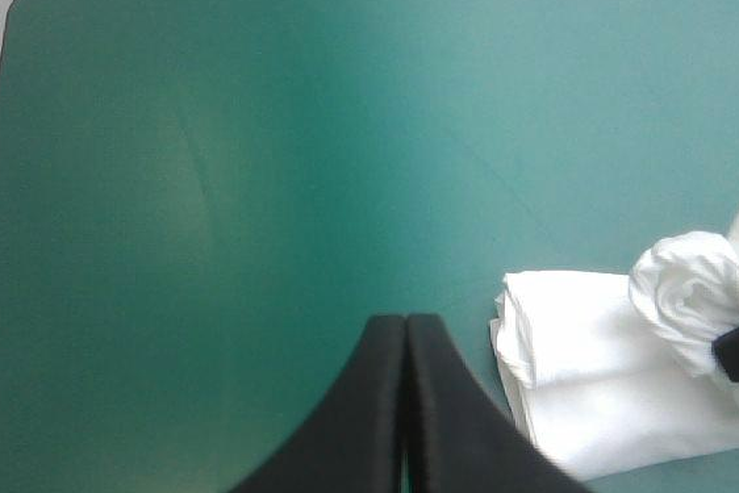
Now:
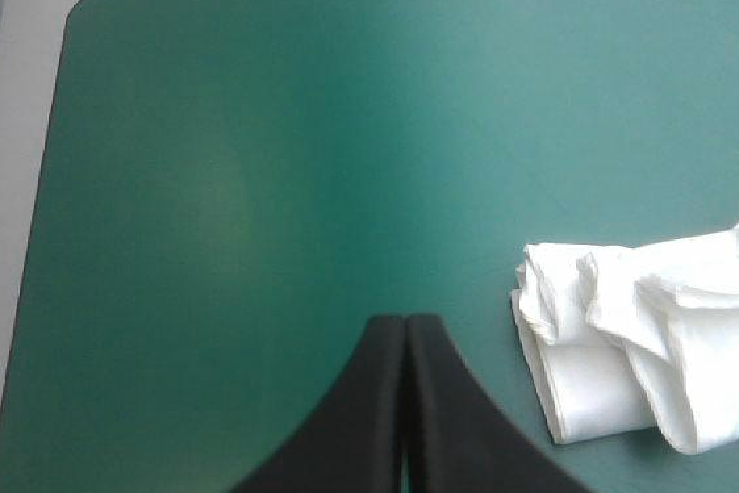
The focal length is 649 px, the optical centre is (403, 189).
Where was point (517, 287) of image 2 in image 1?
[496, 316]
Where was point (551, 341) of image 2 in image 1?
[529, 384]
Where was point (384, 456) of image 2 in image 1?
on the gripper
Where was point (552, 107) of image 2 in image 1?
[535, 116]
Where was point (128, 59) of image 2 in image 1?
[77, 57]
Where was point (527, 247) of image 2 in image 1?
[507, 277]
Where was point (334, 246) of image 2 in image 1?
[300, 269]
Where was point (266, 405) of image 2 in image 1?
[226, 445]
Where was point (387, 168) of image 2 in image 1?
[358, 183]
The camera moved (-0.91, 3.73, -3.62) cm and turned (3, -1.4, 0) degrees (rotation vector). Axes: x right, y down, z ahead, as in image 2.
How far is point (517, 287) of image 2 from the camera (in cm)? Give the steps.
Match in image 1: (496, 316)
Lens distortion: small
With the camera's turn undone = (496, 316) rotated by (-3, 1.4, 0) degrees = (513, 352)
Disparity in y = 352 - 287 = 65 px
Pixels from centre = 352 - 189 = 163 px
Depth = (focal length * move down - pixels from centre * move ahead) / disparity = (649 * 3.73 - 163 * (-3.62)) / 65 = (2420.77 - (-590.06)) / 65 = 3010.83 / 65 = 46.3 cm
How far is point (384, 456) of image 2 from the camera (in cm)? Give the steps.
Match in image 1: it moves with the camera, so can't triangulate
Depth by eye: about 7.3 cm
